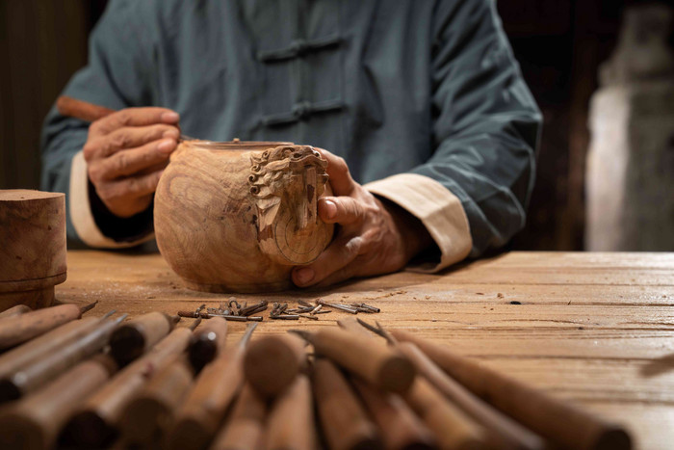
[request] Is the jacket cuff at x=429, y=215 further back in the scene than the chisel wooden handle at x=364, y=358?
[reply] Yes
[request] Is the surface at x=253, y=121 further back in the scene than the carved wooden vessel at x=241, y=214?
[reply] Yes
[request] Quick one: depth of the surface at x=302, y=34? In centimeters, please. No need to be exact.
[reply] 124 cm
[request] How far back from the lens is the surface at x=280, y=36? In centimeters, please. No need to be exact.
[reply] 124 cm
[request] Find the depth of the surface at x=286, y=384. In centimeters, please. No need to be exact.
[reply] 61 cm
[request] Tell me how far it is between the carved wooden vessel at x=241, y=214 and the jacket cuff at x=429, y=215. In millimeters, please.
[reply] 238 mm
